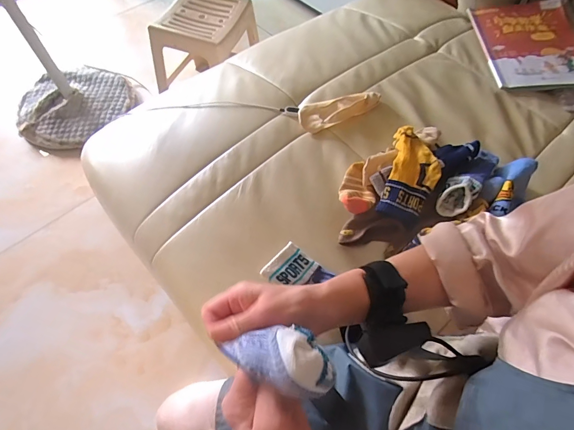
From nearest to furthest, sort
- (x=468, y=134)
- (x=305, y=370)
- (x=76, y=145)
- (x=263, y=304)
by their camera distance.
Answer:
(x=305, y=370) < (x=263, y=304) < (x=468, y=134) < (x=76, y=145)

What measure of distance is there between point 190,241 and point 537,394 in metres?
0.462

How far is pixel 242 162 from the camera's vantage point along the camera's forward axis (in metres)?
0.602

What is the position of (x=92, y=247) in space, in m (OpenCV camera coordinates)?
(-0.538, 0.089, 0.970)

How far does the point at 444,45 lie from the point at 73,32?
4.389ft

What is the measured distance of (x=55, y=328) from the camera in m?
0.876

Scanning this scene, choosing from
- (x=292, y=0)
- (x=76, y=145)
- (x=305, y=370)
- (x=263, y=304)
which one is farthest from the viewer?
(x=292, y=0)

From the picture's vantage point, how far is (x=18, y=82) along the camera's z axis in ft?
3.881

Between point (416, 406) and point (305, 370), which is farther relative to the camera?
point (416, 406)

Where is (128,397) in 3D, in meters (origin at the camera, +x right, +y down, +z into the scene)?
(-0.356, 0.413, 0.784)

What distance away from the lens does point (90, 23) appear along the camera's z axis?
1.365 meters

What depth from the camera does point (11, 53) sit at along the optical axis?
125.4 centimetres

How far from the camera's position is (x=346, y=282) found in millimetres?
336

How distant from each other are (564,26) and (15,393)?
146.1cm

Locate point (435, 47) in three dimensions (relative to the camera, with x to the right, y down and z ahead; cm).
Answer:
(32.8, -36.9, 76.2)

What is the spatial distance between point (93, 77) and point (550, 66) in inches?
51.03

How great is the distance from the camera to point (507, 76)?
70.8 cm

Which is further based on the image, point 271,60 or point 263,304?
point 271,60

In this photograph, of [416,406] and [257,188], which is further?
[257,188]

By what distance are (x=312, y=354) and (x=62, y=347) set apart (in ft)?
2.788

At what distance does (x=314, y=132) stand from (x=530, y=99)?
0.447m

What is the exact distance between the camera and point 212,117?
64.3 centimetres

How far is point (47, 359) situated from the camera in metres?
0.829
